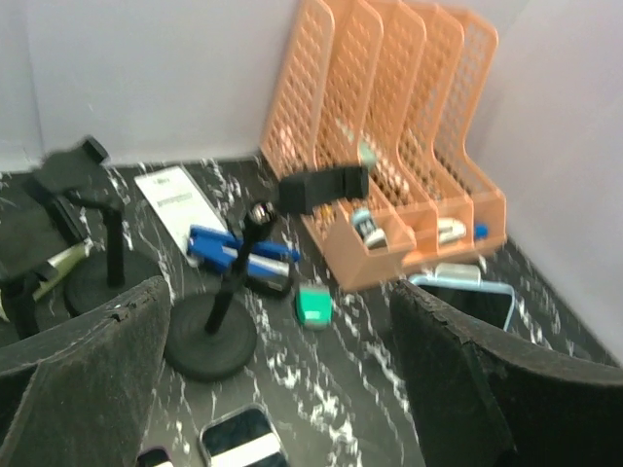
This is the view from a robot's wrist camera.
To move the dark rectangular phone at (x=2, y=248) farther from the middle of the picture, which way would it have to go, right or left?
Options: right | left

left

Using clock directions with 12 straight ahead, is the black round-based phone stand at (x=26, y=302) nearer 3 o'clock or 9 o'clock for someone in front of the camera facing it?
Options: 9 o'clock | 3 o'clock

3 o'clock

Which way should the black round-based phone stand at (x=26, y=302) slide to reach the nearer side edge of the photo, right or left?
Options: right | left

left

